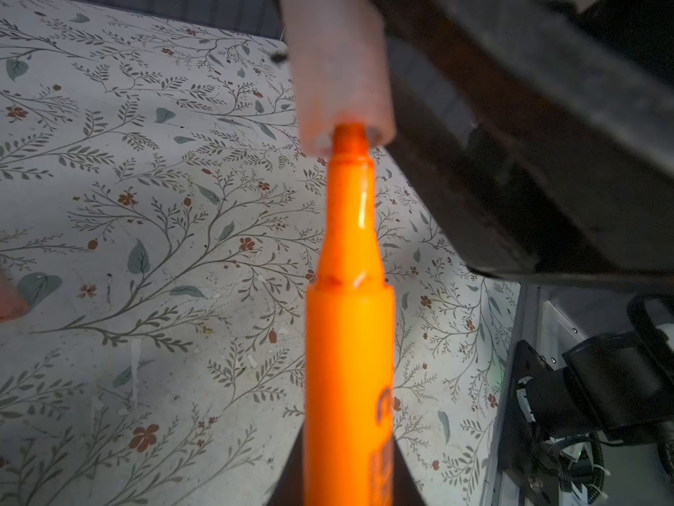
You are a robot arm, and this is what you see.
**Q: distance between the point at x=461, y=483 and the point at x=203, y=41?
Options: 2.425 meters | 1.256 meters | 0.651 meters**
0.651 meters

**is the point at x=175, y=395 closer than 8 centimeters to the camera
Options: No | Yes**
No

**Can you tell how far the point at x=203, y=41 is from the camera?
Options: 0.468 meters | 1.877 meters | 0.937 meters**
0.468 meters

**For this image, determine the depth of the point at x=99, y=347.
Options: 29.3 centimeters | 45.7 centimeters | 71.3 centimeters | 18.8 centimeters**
18.8 centimeters

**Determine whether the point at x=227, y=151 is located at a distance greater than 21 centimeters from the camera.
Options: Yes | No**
Yes

